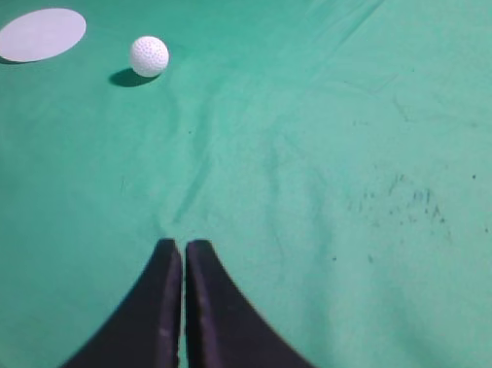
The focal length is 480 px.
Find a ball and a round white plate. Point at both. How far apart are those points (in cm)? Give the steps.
Ball: pixel (149, 56), depth ≈ 46.9 cm
Round white plate: pixel (43, 33), depth ≈ 63.1 cm
Difference across the image ≈ 16.1 cm
Depth difference = 63.1 − 46.9 = 16.2 cm
Distance = √(difference across the image² + depth difference²) = √(16.1² + 16.2²) = 22.8 cm
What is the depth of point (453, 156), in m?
0.325
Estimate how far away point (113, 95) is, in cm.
48.3
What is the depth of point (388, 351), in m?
0.236
